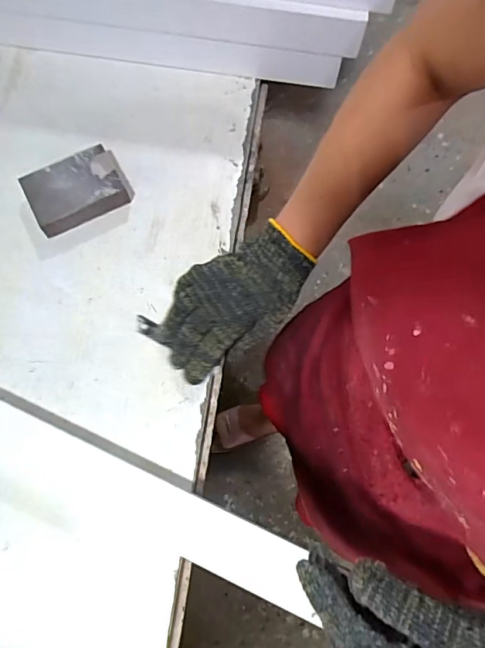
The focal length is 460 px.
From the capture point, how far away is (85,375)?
17.71 inches

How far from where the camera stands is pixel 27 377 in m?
0.450

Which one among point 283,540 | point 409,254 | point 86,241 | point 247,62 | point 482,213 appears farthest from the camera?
point 247,62

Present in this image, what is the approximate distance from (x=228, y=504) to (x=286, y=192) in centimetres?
99.9

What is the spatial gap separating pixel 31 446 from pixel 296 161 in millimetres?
1374

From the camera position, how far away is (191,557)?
0.377 metres

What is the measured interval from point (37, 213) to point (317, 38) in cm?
36.3

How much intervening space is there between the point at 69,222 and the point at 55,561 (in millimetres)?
332

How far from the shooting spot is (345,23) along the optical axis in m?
0.488

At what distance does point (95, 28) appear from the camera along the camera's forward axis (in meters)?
0.558

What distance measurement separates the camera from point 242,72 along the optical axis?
1.871 ft

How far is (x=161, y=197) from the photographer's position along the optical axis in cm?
52.0

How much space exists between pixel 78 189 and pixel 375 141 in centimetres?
31.1

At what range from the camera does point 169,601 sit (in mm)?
384

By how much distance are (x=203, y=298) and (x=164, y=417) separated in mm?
121

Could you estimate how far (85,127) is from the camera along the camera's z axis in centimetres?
54.4

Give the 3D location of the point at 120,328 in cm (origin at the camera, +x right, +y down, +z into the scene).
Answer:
(-12.5, 0.4, 46.8)

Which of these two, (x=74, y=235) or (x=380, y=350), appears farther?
(x=74, y=235)

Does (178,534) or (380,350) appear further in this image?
(178,534)

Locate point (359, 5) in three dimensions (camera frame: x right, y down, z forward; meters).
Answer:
(0.122, -0.332, 0.477)

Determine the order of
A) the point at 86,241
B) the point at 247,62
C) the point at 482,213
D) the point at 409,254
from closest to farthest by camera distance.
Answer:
the point at 482,213 < the point at 409,254 < the point at 86,241 < the point at 247,62

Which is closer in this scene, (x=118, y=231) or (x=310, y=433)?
(x=118, y=231)

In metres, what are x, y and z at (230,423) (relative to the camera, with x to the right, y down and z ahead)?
(-0.032, 0.265, 1.218)
